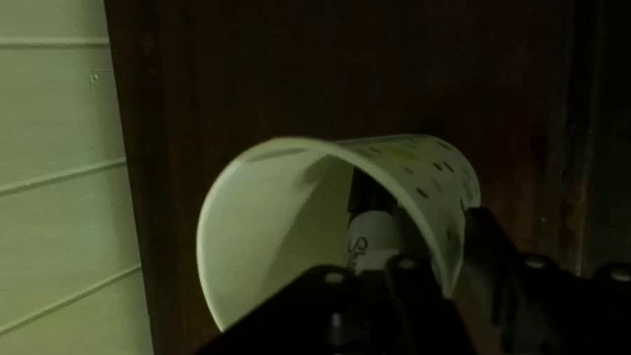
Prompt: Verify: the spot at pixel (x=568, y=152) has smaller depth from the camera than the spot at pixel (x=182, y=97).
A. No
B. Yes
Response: A.

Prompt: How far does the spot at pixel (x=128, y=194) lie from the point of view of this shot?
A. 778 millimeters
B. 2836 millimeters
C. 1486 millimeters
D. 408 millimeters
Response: D.

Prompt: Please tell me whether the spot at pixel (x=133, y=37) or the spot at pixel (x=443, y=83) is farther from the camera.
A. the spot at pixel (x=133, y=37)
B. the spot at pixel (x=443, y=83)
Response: A.

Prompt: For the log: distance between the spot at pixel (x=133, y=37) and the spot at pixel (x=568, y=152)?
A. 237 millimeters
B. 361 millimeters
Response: B.

